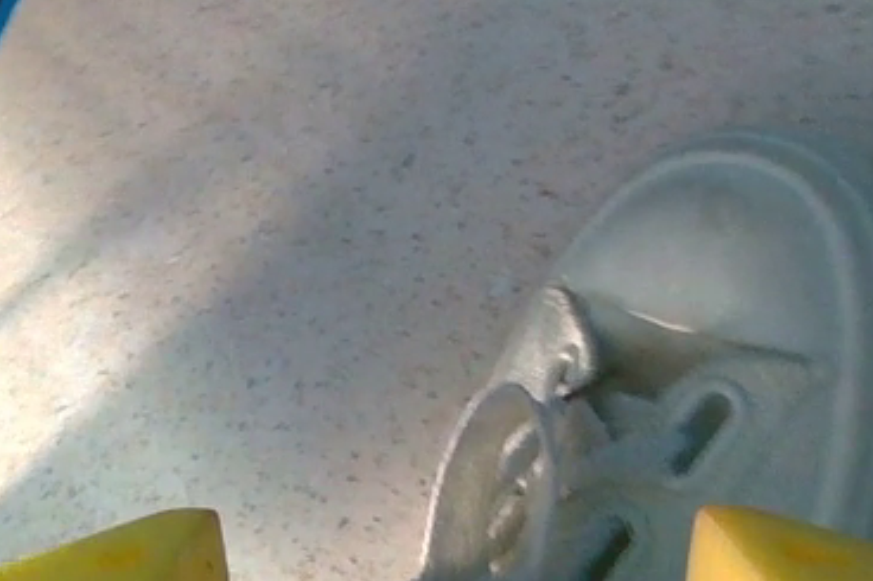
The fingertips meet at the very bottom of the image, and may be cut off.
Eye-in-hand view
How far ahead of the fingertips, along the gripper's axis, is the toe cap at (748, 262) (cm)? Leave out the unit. 9.6
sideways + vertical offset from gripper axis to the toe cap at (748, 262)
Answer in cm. right: 6.0, then down: 2.0
